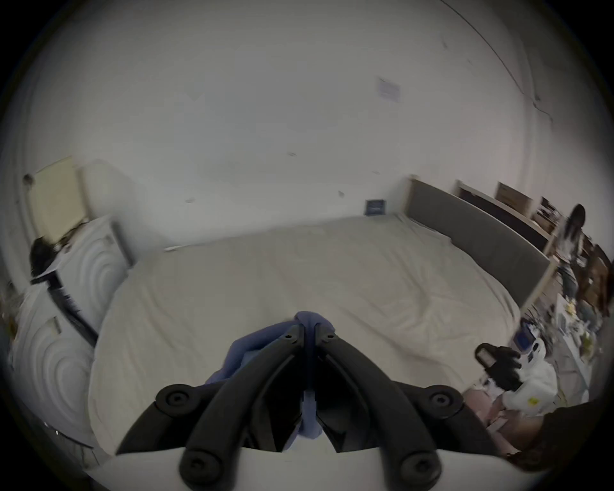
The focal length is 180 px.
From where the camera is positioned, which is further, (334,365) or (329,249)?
(329,249)

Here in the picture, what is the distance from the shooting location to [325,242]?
101.7 cm

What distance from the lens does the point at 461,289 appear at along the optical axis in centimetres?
65.6

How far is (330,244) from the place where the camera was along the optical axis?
100.4cm

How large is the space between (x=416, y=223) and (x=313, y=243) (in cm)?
81.8

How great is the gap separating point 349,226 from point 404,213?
0.542 meters

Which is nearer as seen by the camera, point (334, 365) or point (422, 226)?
point (334, 365)

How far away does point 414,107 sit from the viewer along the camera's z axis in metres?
0.969

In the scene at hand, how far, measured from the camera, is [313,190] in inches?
45.10

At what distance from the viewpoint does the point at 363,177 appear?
3.909 ft

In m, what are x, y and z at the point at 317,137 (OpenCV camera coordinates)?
(0.062, -0.655, 0.971)

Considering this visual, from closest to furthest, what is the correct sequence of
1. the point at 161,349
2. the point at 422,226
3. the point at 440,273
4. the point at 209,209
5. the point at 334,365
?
the point at 334,365 < the point at 161,349 < the point at 440,273 < the point at 209,209 < the point at 422,226

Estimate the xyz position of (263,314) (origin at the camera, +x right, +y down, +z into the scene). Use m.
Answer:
(-0.156, 0.242, 0.603)

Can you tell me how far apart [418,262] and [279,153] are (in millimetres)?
981

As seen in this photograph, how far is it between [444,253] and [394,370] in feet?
2.526

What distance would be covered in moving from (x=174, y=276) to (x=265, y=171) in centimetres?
76.3

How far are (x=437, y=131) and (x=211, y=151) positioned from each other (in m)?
1.762

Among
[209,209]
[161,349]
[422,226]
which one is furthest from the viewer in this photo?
[422,226]

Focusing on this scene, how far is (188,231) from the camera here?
40.47 inches

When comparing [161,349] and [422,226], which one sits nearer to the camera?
[161,349]

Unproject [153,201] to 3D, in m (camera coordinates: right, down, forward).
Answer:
(-0.962, -0.281, 0.857)

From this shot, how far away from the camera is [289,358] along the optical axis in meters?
0.075

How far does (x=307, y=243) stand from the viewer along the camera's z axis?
1008 millimetres
